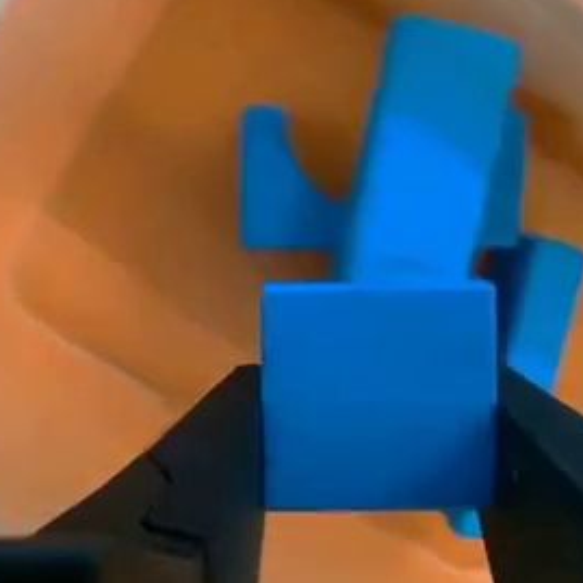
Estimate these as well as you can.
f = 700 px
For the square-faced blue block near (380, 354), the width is 3.0 cm.
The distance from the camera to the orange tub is 18.1 cm.
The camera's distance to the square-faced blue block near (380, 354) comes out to 9.1 cm.
